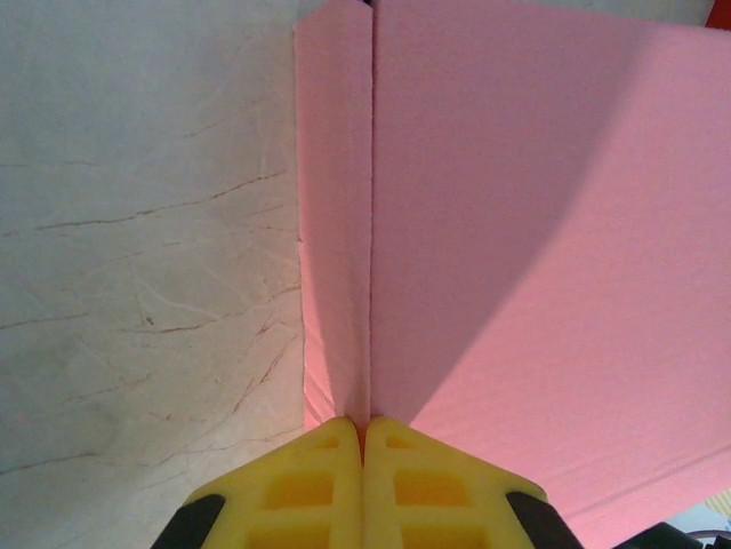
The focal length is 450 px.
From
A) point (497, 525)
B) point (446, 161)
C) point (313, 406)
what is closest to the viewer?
point (497, 525)

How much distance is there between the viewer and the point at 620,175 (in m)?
0.099

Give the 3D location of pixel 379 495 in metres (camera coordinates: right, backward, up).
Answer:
(0.003, -0.063, -0.031)

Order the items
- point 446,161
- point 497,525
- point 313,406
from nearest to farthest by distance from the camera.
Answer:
point 497,525 < point 446,161 < point 313,406

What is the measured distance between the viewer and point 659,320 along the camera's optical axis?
127 millimetres

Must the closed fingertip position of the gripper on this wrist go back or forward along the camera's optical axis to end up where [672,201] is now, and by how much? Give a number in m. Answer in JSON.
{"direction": "forward", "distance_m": 0.018}

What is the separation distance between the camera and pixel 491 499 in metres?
0.061

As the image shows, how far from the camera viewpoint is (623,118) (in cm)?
9.4

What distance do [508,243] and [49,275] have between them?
0.267ft

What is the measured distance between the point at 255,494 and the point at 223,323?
0.038 meters

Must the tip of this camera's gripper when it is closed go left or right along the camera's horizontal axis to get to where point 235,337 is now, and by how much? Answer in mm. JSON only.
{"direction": "left", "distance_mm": 27}

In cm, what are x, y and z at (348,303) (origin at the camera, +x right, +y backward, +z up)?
(-0.2, -8.0, -0.5)

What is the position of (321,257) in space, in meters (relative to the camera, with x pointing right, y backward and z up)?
(-0.007, -0.088, 0.004)

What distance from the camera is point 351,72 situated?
0.067 meters

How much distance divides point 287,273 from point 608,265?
7.6 centimetres

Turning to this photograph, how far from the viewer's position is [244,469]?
7.0 centimetres

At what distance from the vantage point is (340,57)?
6.8cm

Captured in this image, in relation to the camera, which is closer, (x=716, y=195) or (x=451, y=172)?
(x=451, y=172)

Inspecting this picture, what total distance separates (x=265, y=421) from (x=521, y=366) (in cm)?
6.2

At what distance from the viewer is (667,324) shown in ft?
0.427

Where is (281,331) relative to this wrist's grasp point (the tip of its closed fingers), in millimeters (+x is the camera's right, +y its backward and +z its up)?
(-18, -10, 23)

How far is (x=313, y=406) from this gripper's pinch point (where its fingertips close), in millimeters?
20

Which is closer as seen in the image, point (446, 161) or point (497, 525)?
point (497, 525)

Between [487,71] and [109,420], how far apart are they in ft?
0.298

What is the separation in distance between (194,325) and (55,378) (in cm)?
2.4

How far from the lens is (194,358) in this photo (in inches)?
3.53
